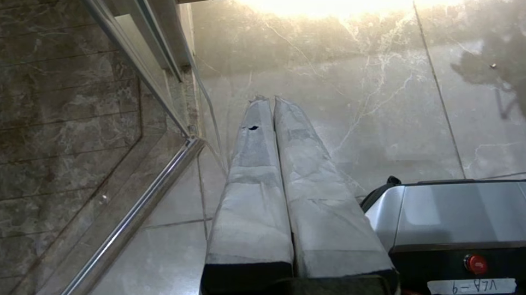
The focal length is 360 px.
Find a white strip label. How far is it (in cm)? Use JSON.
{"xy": [471, 286], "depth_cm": 51.9}
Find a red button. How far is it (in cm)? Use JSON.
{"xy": [475, 264], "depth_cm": 51.7}
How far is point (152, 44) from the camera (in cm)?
60.5
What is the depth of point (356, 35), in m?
0.879
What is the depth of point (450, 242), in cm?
52.5
